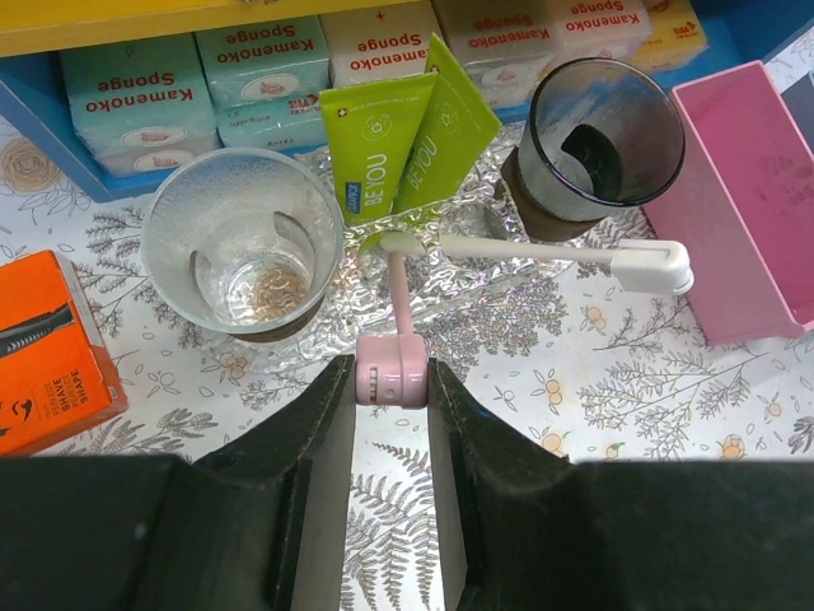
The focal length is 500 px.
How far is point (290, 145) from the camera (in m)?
0.32
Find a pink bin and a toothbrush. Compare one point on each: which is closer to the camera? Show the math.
Pink bin: at (739, 120), depth ≈ 34.7 cm
Toothbrush: at (649, 266), depth ≈ 19.5 cm
Comparison: 19.5 < 34.7
Answer: toothbrush
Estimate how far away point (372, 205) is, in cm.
25.9
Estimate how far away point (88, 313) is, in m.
0.29
